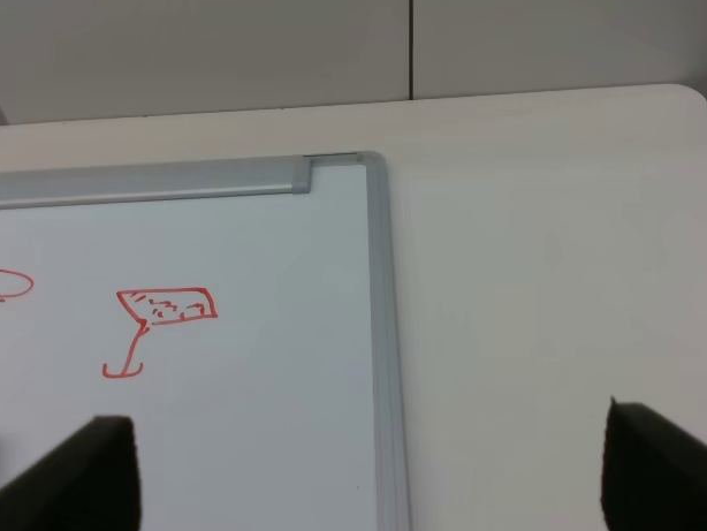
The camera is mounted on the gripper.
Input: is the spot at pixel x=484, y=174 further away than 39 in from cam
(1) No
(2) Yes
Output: 1
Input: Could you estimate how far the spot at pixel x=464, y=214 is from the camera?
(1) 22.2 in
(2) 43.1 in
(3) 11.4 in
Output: 1
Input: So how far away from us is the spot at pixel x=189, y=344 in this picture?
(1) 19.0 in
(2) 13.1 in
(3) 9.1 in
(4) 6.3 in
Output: 1
